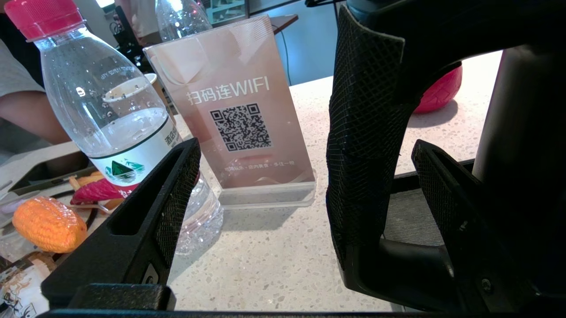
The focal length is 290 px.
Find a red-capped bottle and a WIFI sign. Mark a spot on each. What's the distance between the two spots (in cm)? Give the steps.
Red-capped bottle: pixel (110, 110), depth ≈ 18.0 cm
WIFI sign: pixel (235, 110), depth ≈ 23.8 cm
Gap across the image ≈ 7.0 cm
Depth gap = 23.8 − 18.0 = 5.8 cm
Distance = √(gap across the image² + depth gap²) = √(7.0² + 5.8²) = 9.1 cm
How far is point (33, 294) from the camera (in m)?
0.224
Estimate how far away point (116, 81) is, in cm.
18.1
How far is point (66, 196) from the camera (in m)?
0.397
